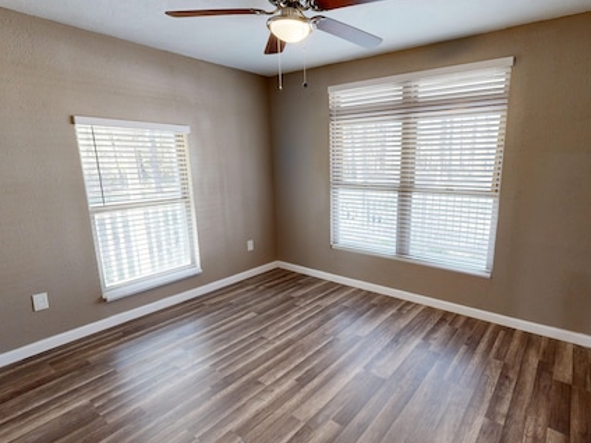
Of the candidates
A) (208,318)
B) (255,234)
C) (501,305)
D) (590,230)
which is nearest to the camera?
(590,230)

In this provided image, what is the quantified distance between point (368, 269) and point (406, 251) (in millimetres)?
515

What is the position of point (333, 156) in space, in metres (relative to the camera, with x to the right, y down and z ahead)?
(0.47, -0.72, 3.65)

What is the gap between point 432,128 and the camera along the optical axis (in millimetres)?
2798

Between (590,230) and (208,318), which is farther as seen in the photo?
(208,318)

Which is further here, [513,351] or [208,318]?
[208,318]

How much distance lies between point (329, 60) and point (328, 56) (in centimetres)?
15

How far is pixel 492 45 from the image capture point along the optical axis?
238 centimetres

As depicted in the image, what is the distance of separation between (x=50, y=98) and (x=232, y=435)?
264cm

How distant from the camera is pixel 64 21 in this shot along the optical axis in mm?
2699

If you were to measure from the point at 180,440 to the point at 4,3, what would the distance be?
287 centimetres

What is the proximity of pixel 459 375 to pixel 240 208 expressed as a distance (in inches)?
114

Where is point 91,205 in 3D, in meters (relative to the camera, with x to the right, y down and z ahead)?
(-1.60, -0.13, 2.99)

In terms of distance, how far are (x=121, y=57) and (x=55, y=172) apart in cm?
108

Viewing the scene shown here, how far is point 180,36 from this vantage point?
9.46 ft

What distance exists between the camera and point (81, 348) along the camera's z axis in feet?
9.29

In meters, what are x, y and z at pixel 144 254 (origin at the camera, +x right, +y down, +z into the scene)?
(-1.36, 0.31, 3.36)

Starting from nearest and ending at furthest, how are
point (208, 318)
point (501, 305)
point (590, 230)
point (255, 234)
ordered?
point (590, 230), point (501, 305), point (208, 318), point (255, 234)

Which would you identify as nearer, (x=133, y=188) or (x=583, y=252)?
(x=583, y=252)

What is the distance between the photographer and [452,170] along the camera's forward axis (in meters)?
2.74

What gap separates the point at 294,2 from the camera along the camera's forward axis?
5.76 feet

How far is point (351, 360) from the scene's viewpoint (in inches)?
92.3

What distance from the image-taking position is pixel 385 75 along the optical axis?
120 inches
